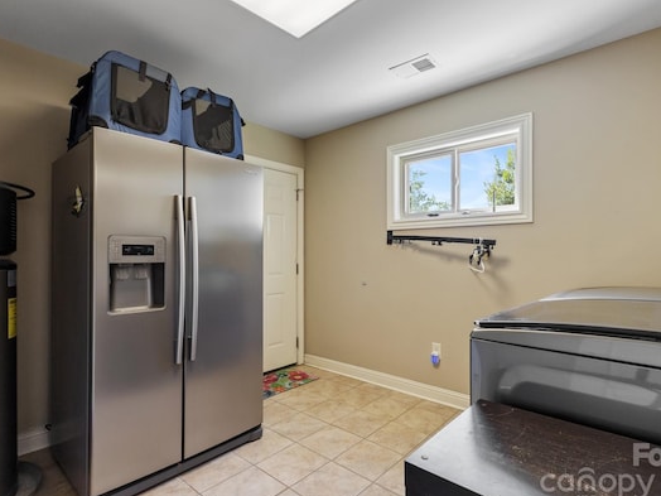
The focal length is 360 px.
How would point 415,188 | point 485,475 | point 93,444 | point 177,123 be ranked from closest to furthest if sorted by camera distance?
point 485,475, point 93,444, point 177,123, point 415,188

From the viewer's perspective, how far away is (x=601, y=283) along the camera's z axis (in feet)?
6.77

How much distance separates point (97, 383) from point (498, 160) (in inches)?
110

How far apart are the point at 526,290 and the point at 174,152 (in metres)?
2.34

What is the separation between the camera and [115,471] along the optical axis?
180 cm

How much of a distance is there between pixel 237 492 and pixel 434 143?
2676 mm

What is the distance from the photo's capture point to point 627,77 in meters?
1.97

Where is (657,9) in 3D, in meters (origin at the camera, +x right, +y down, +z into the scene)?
(1.68, -1.23, 1.72)

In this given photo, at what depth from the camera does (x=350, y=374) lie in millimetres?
3498

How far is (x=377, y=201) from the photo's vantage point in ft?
10.8

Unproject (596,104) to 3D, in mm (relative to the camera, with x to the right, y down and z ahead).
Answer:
(1631, -883, 2086)

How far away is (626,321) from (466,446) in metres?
0.61

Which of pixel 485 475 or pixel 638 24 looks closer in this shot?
pixel 485 475

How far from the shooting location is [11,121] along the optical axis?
232cm

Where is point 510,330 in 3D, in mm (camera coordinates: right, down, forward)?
(540, 245, 1040)

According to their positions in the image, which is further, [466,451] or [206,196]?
[206,196]

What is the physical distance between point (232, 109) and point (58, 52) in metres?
1.09

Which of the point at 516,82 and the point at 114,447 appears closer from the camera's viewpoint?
the point at 114,447

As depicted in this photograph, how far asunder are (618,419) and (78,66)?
11.0ft

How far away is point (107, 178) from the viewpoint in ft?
5.91

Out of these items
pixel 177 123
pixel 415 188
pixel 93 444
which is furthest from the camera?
pixel 415 188

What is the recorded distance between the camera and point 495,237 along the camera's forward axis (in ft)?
8.33

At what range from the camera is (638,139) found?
193cm
